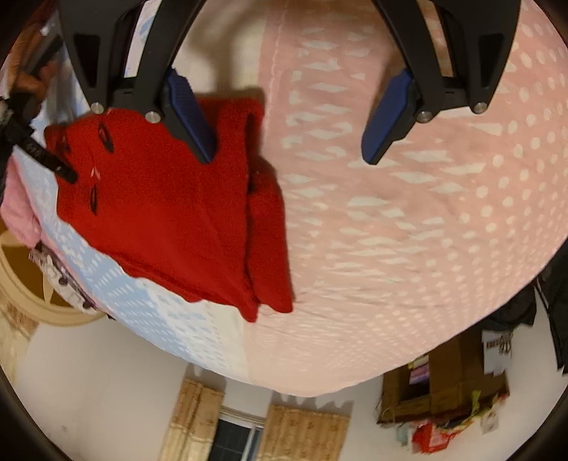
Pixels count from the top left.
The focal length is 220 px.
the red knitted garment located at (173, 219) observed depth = 159 millimeters.
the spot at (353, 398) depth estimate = 1495 millimeters.
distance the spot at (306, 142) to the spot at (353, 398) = 2325 millimeters.
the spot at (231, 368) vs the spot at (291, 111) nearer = The spot at (291, 111).
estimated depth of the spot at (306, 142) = 120 millimeters.
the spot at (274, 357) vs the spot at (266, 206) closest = The spot at (266, 206).
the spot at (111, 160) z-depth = 143 millimeters.
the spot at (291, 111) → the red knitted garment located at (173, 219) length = 123 millimeters.
